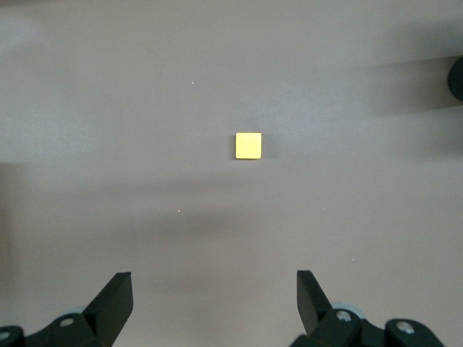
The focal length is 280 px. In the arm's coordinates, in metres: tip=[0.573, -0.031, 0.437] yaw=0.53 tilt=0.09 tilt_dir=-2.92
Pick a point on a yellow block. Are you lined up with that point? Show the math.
Yellow block: at (248, 145)
Going straight down, the gripper lands at: (244, 184)
Gap right in the image: about 0.012 m
Gap up in the image: about 0.081 m
Image right, in the arm's axes = (cos(yaw), sin(yaw)) = (cos(0.53), sin(0.53)) = (0.863, 0.506)
Image up, in the arm's axes = (-sin(yaw), cos(yaw)) = (-0.506, 0.863)
Move = gap right * image right + gap up * image up = 0.012 * (0.863, 0.506) + 0.081 * (-0.506, 0.863) = (-0.031, 0.076) m
New position = tip + move = (0.573, -0.031) + (-0.031, 0.076) = (0.542, 0.045) m
Length of the move = sqrt((-0.031)^2 + 0.076^2) = 0.082 m
Lined up (within 0.02 m)? 0.082 >= 0.02, so no
